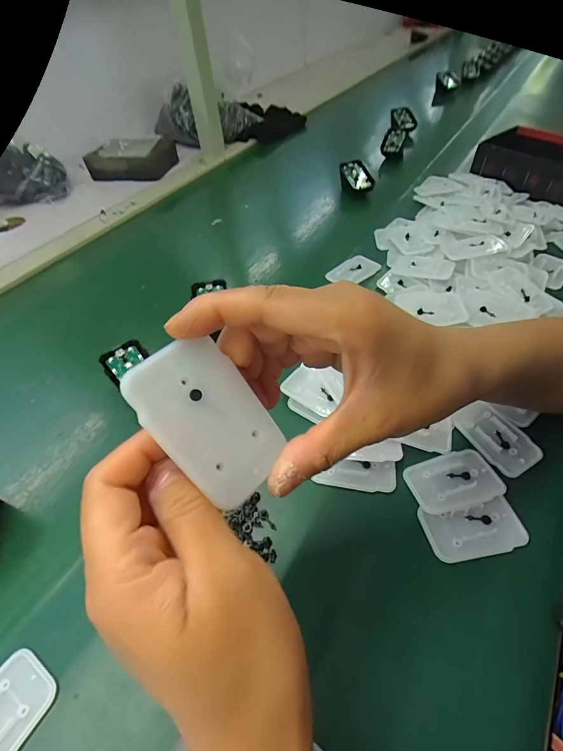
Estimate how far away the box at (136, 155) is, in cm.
77.1
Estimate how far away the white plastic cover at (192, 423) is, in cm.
15.0
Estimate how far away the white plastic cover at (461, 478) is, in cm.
29.0
